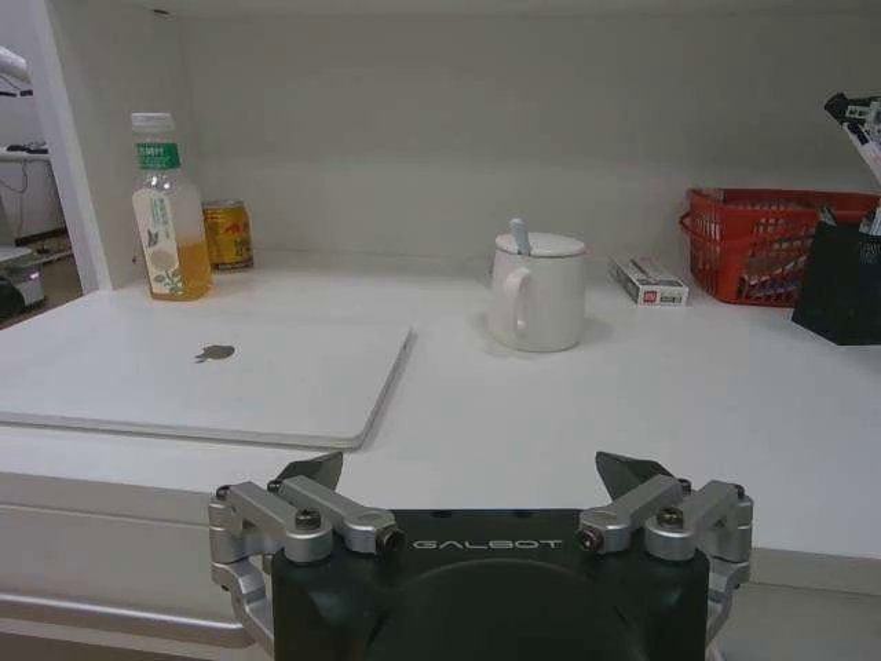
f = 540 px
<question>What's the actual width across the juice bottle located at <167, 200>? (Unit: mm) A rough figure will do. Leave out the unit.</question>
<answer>68</answer>
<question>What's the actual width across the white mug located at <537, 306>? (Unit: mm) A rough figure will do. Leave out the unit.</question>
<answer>85</answer>
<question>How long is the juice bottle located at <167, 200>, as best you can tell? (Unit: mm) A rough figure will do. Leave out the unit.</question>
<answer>199</answer>
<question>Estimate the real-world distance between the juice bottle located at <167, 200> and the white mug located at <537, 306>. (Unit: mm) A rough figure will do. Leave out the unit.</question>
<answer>409</answer>
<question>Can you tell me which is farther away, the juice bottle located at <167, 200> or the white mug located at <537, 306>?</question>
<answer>juice bottle</answer>
